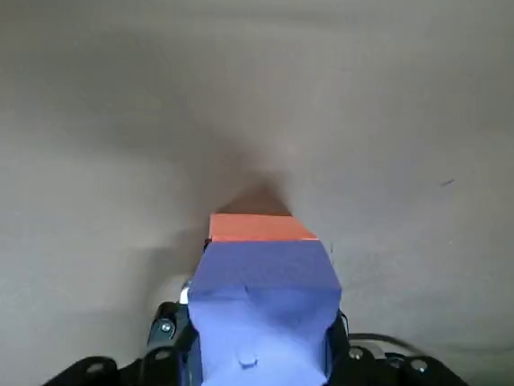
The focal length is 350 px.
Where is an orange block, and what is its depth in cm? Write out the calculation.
Position in the image: (228, 227)
Edges: (210, 227), (305, 227)
Span in the image = 305 - 210 = 95 px
Physical span ≈ 6.2 cm
Depth = focal length * physical span / span in the image = 350 * 6.2 / 95 = 22.8 cm
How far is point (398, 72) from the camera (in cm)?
24.5
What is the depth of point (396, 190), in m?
0.26
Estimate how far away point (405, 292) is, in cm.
28.3
